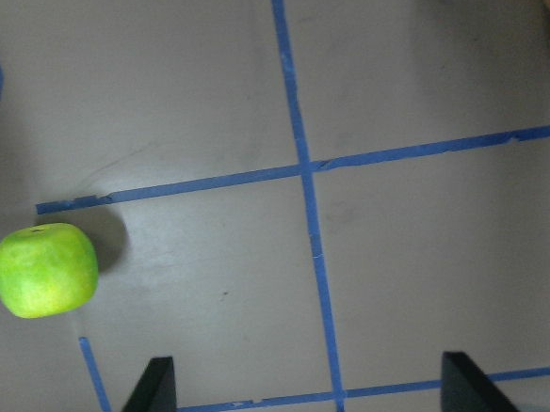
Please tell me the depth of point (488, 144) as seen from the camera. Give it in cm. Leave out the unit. 36.9
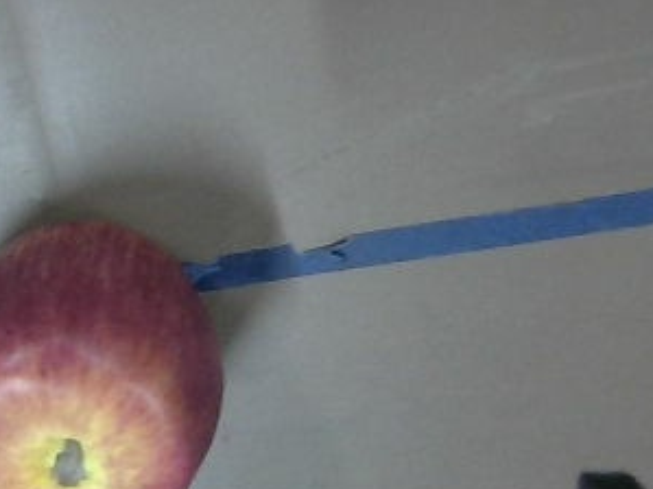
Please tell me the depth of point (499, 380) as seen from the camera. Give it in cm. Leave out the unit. 29.0
